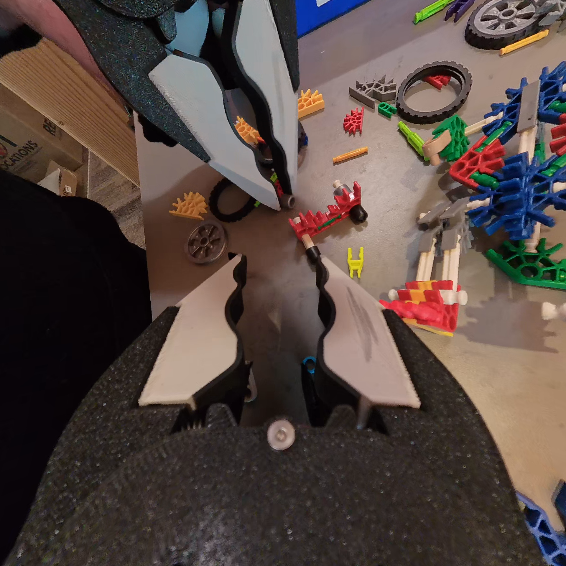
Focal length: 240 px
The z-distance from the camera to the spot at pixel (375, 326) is 0.085 m.
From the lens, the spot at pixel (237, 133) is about 0.131 m away.
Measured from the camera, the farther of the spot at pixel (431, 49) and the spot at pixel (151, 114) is the spot at pixel (431, 49).
